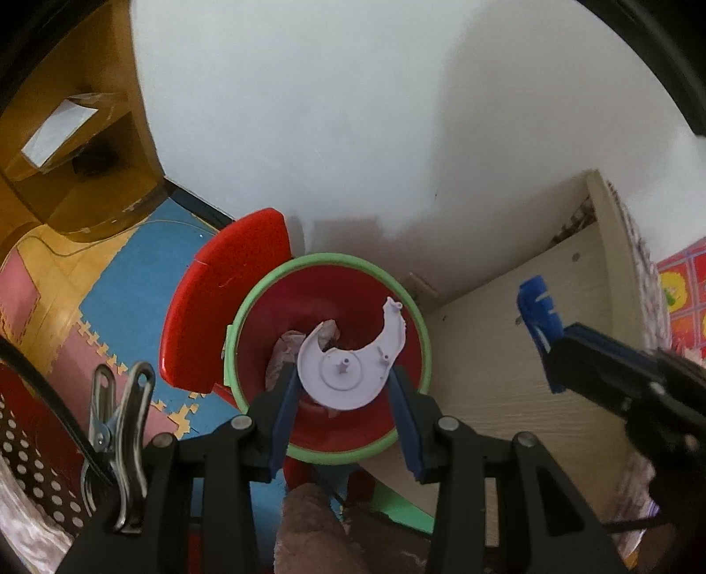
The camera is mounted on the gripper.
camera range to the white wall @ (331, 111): 302mm
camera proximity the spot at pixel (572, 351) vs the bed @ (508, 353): the spot at pixel (572, 351)
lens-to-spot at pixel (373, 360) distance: 125mm
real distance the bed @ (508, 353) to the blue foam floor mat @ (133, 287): 955mm
